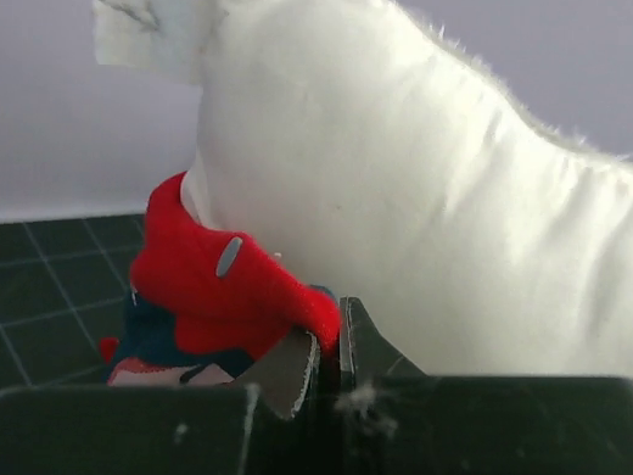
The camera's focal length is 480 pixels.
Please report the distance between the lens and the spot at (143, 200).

1035 mm

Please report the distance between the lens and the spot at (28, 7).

607 mm

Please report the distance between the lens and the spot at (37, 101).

710 mm

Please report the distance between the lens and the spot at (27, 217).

850 mm

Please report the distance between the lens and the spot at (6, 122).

703 mm

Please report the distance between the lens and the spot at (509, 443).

31 mm

